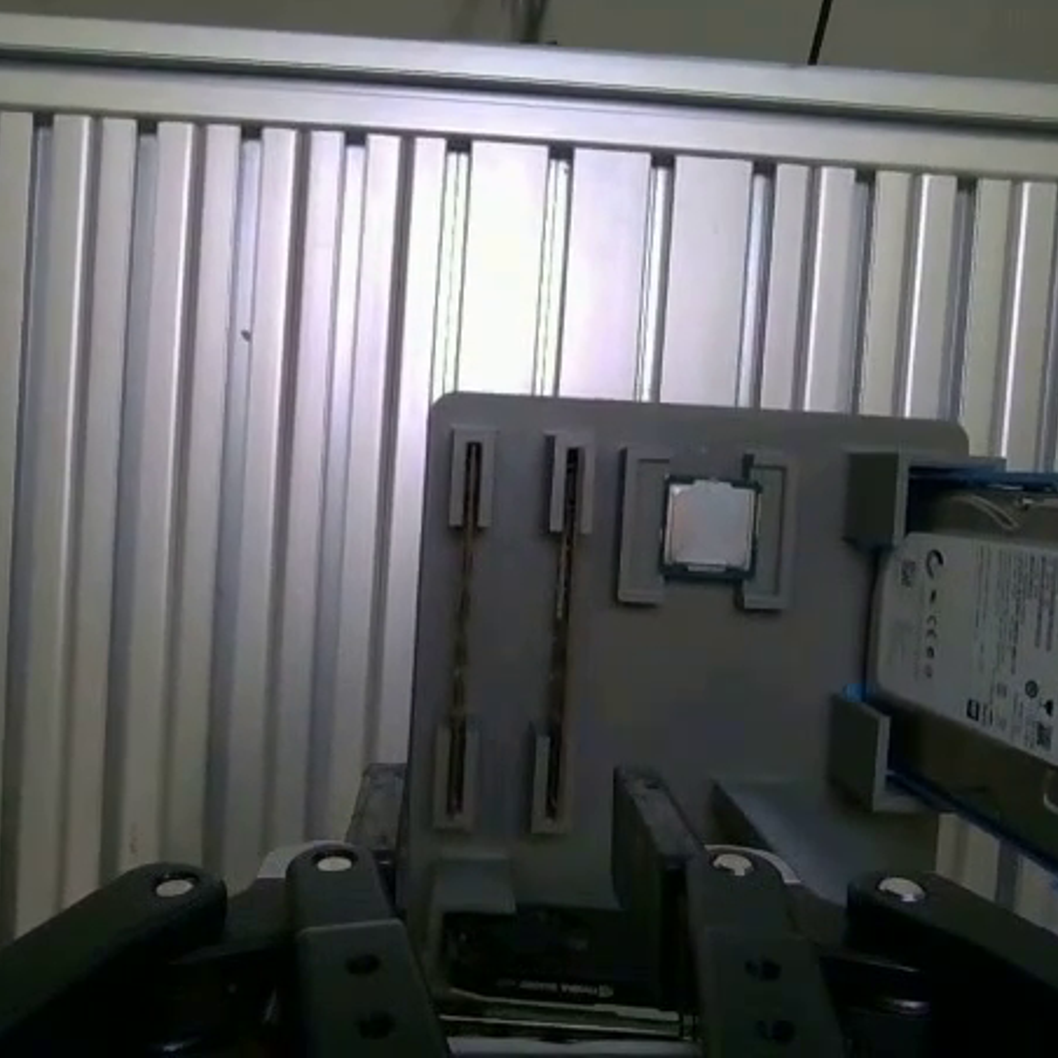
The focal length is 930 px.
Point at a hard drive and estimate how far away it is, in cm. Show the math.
Location: (1019, 640)
Endpoints: (1031, 492), (1031, 848)
Span in the image = 848 − 492 = 356 px
Actual span ≈ 10.0 cm
Depth = focal length × actual span ÷ span in the image = 930 × 10.0 ÷ 356 = 26.1 cm
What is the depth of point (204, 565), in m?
0.357
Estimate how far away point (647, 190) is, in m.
0.354
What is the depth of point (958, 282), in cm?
35.8
